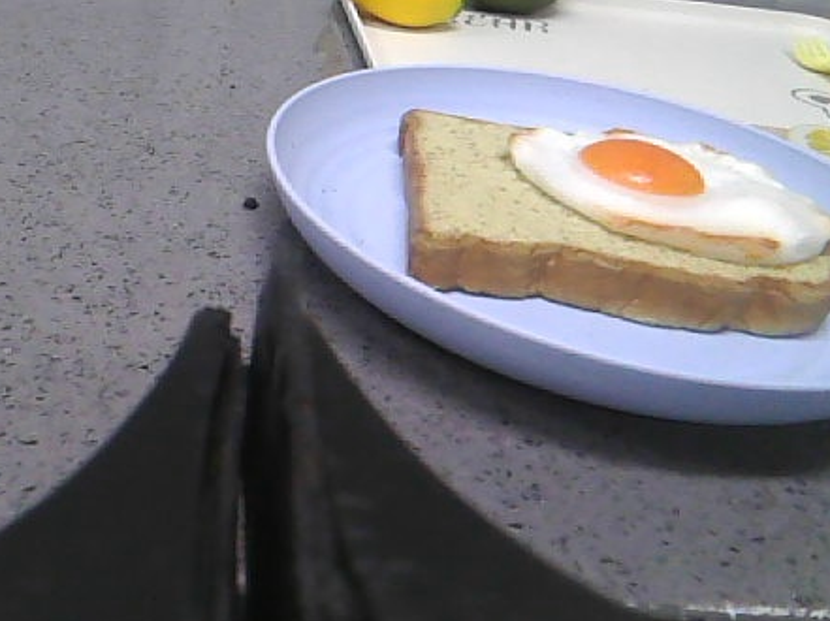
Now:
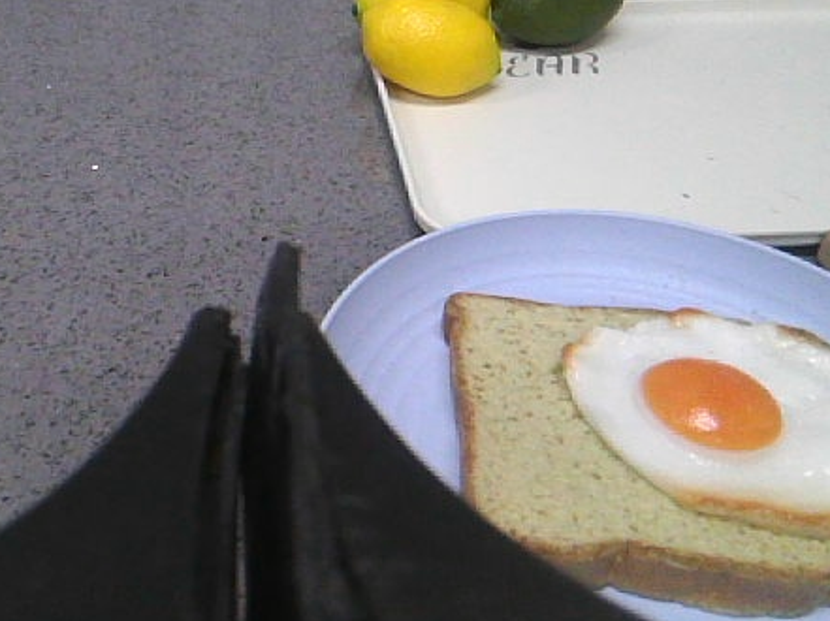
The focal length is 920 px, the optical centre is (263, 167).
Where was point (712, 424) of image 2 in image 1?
[642, 178]
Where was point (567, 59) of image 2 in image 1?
[520, 21]
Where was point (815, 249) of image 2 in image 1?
hidden
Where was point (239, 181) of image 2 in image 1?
[211, 52]
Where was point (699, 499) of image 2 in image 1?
[627, 221]
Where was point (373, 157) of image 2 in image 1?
[338, 55]
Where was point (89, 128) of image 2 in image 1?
[69, 6]
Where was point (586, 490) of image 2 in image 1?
[524, 216]
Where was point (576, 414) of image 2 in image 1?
[519, 178]
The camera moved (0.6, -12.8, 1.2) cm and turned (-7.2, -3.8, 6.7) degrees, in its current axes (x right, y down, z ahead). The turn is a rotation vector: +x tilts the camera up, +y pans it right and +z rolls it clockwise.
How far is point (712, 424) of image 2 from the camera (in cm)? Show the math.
Same point in image 1: (642, 178)
Lens distortion: small
With the camera's turn undone = (642, 178) rotated by (7.2, 3.8, -6.7) degrees = (711, 11)
Shift in y = 11 - 424 = -413 px
Pixels from centre = 11 - 167 = -156 px
Depth = (focal length * move down - pixels from centre * move ahead) / shift = (920 * (-12.8) - (-156) * 1.2) / (-413) = (-11776 - (-187.2)) / (-413) = -11588.8 / (-413) = 28.1 cm
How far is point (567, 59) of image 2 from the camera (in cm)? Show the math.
Same point in image 1: (520, 21)
Lens distortion: small
With the camera's turn undone = (520, 21) rotated by (7.2, 3.8, -6.7) degrees = (569, -139)
Shift in y = -139 - 59 = -198 px
Pixels from centre = -139 - 167 = -306 px
Depth = (focal length * move down - pixels from centre * move ahead) / shift = (920 * (-12.8) - (-306) * 1.2) / (-198) = (-11776 - (-367.2)) / (-198) = -11408.8 / (-198) = 57.6 cm
